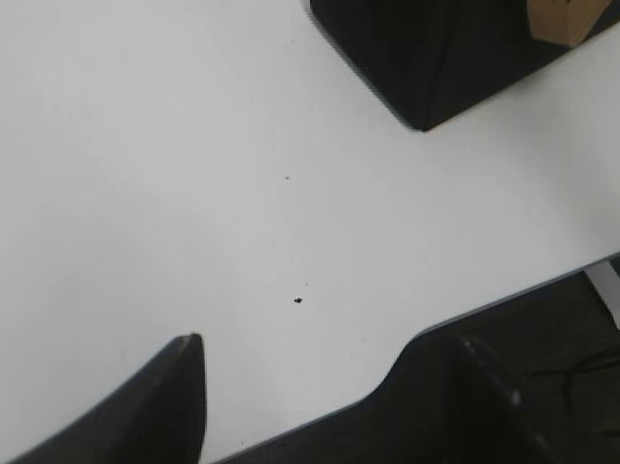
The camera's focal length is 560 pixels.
Out of the surface at (10, 421) and the surface at (391, 88), the one further from the camera is the surface at (391, 88).
The distance between the lens and the surface at (65, 335) is 13.4 inches.
The distance from the camera to the surface at (103, 341) comes out to 13.4 inches.
From the look of it, the surface at (52, 215) is 14.7 inches from the camera.
